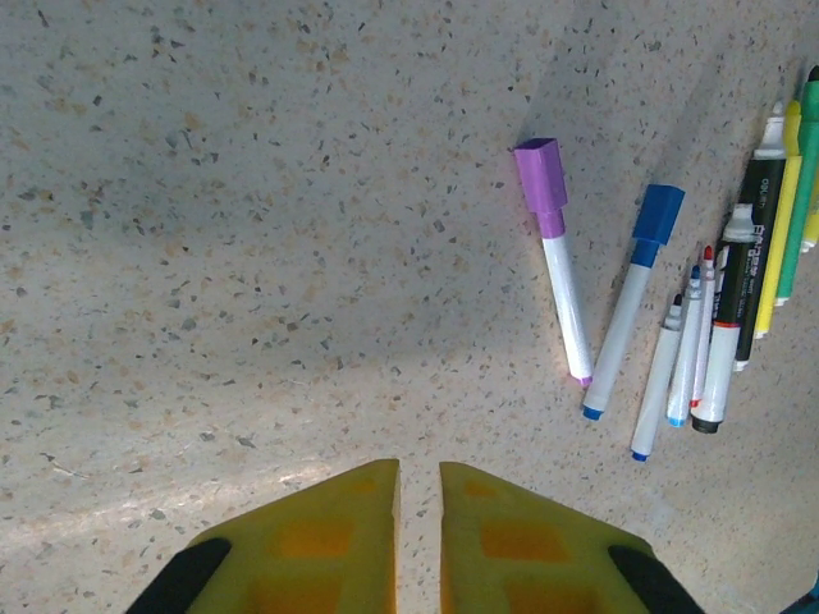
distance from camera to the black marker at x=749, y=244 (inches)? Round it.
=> 10
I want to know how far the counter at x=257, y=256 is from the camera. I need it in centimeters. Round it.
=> 14
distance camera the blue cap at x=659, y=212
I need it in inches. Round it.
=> 8
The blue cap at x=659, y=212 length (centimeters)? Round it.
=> 3
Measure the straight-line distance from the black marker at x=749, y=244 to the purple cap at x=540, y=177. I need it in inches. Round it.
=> 6
